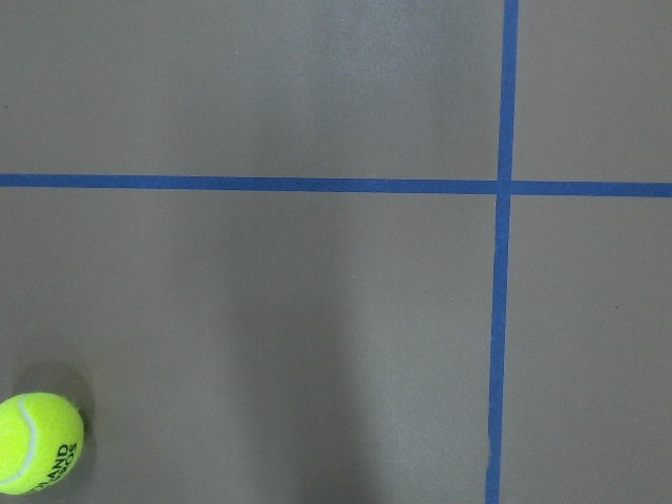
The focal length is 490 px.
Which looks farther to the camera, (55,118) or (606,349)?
(55,118)

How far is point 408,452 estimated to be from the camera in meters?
0.360

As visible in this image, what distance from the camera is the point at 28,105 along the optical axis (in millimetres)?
375

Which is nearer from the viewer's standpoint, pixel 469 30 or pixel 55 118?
pixel 469 30

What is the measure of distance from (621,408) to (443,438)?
0.128m

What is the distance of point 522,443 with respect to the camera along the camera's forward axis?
35.4 cm

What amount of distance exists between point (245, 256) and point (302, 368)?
94mm

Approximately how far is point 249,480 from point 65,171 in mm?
275

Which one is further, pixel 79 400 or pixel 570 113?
pixel 79 400

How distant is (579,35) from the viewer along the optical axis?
1.113 feet

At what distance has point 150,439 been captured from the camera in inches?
14.77

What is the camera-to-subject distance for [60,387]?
0.379 m

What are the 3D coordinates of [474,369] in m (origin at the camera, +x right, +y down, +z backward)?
(0.102, 0.086, -0.354)

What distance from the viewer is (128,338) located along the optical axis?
37.4 cm

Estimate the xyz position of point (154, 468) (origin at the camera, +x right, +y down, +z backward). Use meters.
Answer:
(-0.139, 0.168, -0.376)

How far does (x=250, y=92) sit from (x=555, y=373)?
30.2 centimetres

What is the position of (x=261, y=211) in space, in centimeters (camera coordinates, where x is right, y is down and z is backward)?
(-5.4, -3.0, -36.2)

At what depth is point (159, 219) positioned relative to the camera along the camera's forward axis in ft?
1.211

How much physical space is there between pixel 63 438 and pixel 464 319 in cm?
29.7

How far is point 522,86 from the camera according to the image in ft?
1.128

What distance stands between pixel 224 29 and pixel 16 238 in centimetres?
22.8
